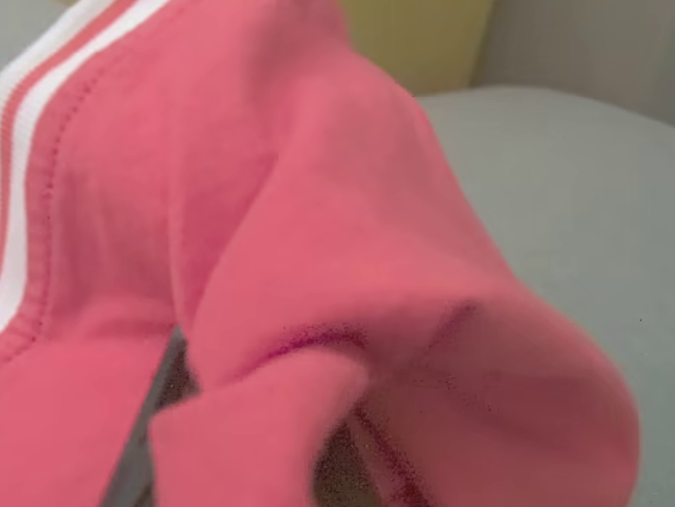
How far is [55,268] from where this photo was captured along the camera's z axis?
109mm

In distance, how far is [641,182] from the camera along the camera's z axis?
49.1 cm

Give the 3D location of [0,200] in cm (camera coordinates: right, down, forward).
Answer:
(-5.9, -0.9, 11.4)

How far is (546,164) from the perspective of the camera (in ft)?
1.598

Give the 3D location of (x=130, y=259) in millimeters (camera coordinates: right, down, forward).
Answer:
(-33, 1, 107)

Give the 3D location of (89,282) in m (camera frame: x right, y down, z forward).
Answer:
(-0.041, 0.005, 0.109)

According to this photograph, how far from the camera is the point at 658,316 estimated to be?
0.350 metres

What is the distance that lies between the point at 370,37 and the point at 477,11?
6.38 inches

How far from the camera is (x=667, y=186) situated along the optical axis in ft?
1.621

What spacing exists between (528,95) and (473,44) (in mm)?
138

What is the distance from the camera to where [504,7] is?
78.6 cm

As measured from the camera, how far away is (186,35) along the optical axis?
0.117 m

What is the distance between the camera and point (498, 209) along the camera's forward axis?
16.29 inches

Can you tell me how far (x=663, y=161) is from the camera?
0.539m

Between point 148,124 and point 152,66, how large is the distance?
0.012 m
